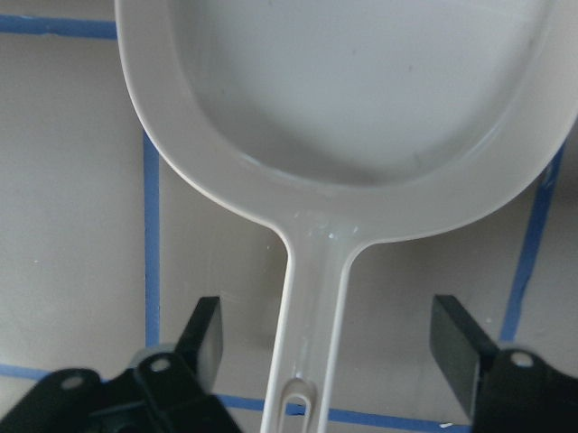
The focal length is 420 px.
Along the tool's pointing axis, how far past the tip is the handle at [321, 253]? Reply in plain English. -> The handle is 6.0cm ahead.
Can you confirm the jaws are lined up with the handle to within 1.8cm? Return a boolean. -> true
